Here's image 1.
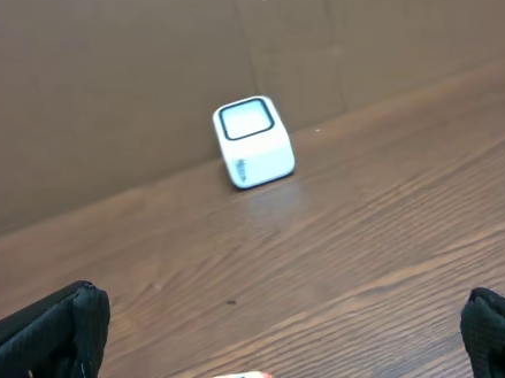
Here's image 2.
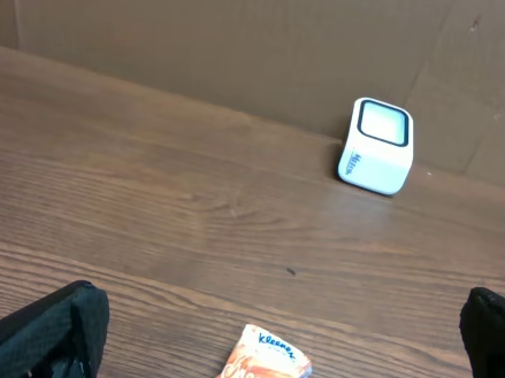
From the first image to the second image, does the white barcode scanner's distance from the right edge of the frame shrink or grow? shrink
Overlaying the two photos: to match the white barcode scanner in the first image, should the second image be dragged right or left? left
